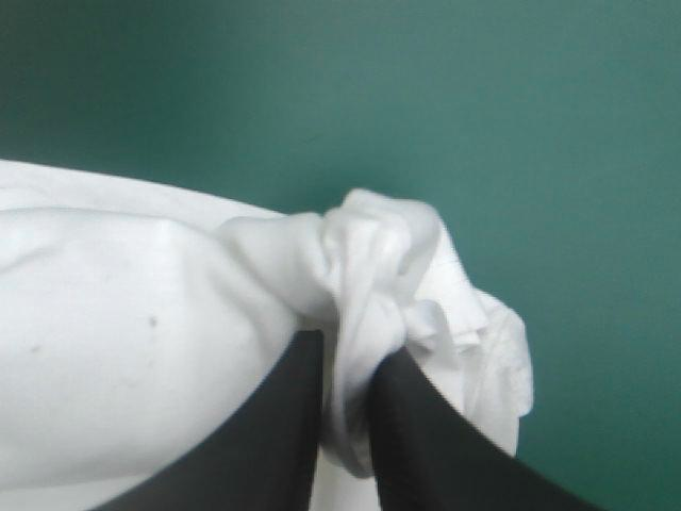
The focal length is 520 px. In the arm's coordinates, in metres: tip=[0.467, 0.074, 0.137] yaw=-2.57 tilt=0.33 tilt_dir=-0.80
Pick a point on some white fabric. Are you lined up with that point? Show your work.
White fabric: at (129, 276)
Going straight down, the gripper lands at: (345, 368)
Offset right in the image ≈ -0.059 m
Offset up in the image ≈ 0.018 m
Image right, in the arm's axes = (cos(yaw), sin(yaw)) = (cos(-2.57), sin(-2.57)) = (-0.841, -0.541)
Image up, in the arm's axes = (-sin(yaw), cos(yaw)) = (0.541, -0.841)
Move = offset right × image right + offset up × image up = -0.059 × (-0.841, -0.541) + 0.018 × (0.541, -0.841) = (0.059, 0.017) m
Goal = tip + move = (0.467, 0.074) + (0.059, 0.017) = (0.526, 0.091) m
Distance to move = √(0.059² + 0.017²) = 0.061 m
Lined up (within 0.02 m)? 0.061 ≥ 0.02, so no
